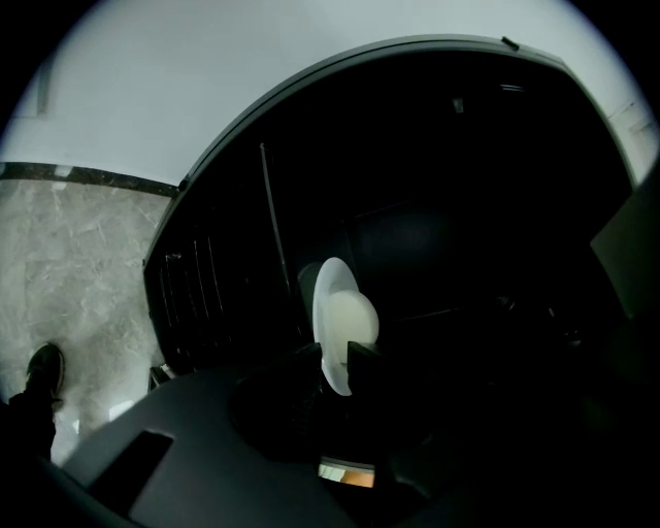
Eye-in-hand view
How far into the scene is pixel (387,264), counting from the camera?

13.2in

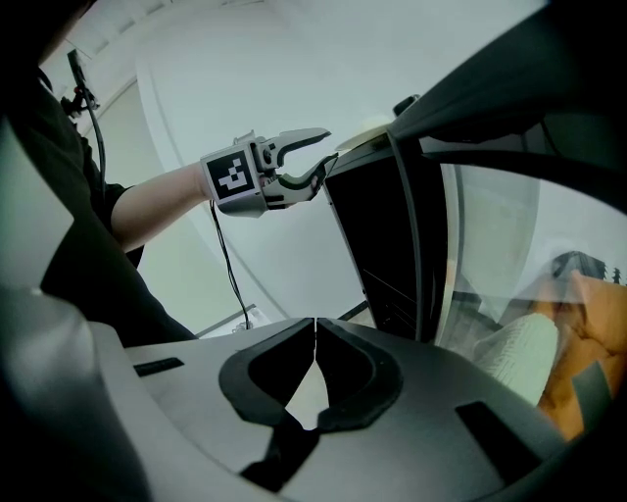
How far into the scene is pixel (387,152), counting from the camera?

7.0in

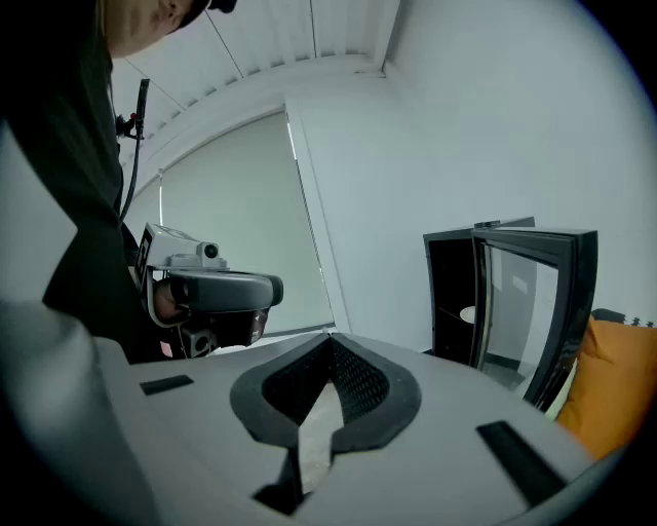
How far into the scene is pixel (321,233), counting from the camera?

41.3in

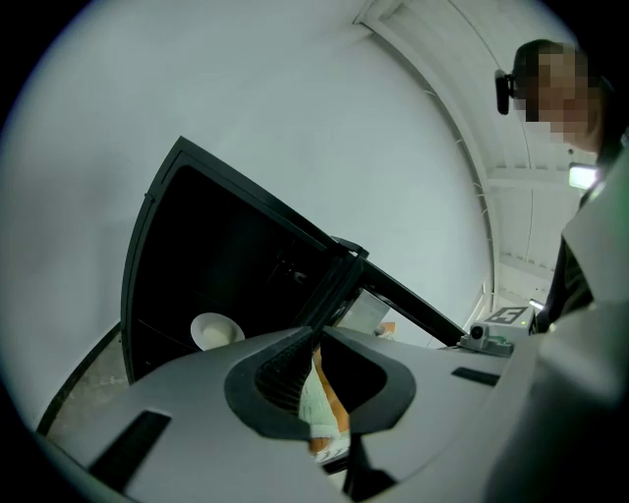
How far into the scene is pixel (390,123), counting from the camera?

29.5in

